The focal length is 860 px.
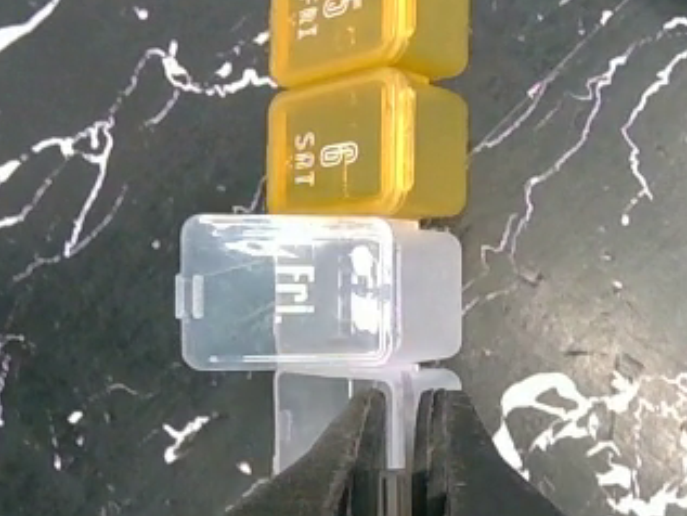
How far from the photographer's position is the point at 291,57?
18.3 centimetres

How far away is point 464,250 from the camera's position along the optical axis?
0.231 m

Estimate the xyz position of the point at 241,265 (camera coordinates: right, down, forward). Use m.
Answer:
(-0.018, 0.002, 0.159)

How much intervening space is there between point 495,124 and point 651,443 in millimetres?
96

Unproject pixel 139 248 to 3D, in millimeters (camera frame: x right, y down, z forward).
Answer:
(-57, -2, 250)

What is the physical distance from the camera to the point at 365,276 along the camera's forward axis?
0.519 ft

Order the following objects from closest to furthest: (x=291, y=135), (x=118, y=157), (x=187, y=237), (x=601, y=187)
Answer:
(x=187, y=237) < (x=291, y=135) < (x=601, y=187) < (x=118, y=157)

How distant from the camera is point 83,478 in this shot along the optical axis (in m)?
0.240

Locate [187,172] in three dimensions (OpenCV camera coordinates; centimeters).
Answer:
(-4.4, -2.4, 25.2)

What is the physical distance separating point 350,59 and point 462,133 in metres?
0.028

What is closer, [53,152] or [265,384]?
[265,384]

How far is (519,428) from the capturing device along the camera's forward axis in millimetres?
218

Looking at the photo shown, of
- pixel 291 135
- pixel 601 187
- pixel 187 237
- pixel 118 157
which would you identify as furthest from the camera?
pixel 118 157

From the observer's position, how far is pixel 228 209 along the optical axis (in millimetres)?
247

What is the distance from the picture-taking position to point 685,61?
0.751 ft

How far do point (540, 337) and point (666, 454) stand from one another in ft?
0.146

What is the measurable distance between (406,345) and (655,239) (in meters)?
0.096

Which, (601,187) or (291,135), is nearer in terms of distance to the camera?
(291,135)

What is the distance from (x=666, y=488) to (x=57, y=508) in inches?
6.44

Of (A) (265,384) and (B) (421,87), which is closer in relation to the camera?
(B) (421,87)

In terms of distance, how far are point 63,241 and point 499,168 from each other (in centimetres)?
12.6

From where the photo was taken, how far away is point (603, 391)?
0.216 metres

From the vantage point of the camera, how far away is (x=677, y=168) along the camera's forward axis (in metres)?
0.224
